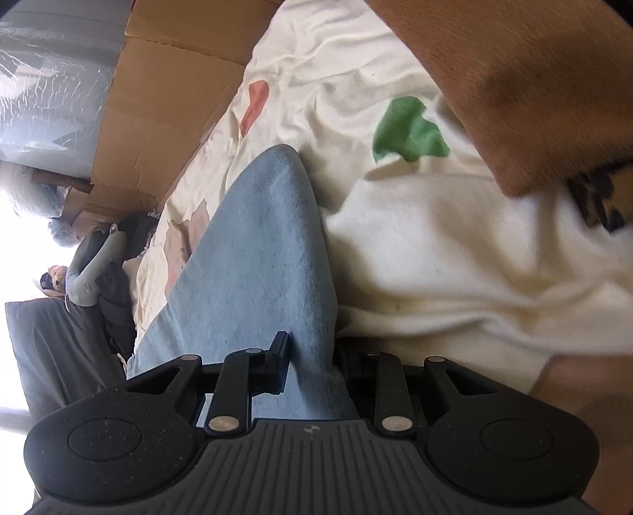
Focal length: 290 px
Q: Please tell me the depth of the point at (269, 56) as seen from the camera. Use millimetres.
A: Approximately 289 mm.
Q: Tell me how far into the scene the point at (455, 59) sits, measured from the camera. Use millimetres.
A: It's roughly 64 mm from the lens.
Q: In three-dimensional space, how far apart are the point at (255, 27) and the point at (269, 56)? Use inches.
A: It comes to 2.5 in.
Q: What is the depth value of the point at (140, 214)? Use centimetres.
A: Maybe 74.9 cm.
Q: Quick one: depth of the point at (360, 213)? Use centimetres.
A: It's 13.3 cm away.
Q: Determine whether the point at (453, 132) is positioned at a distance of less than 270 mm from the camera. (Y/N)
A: Y.
